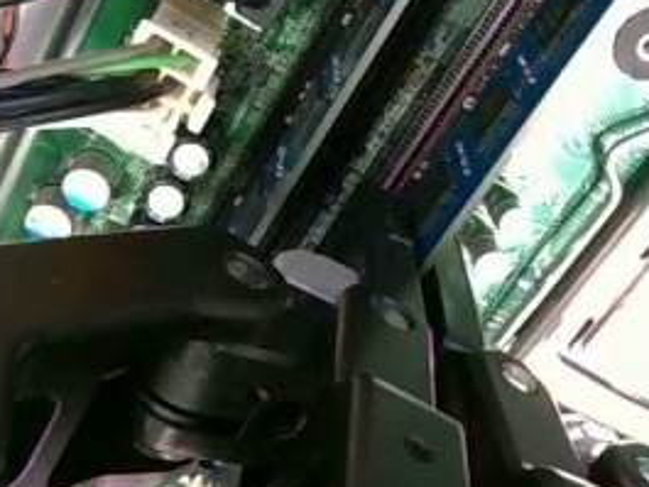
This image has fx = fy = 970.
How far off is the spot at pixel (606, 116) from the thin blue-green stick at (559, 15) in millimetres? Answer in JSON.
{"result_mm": 27}
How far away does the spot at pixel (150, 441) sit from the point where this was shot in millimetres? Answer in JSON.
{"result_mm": 112}
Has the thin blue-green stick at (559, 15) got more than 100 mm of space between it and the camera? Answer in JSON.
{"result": true}
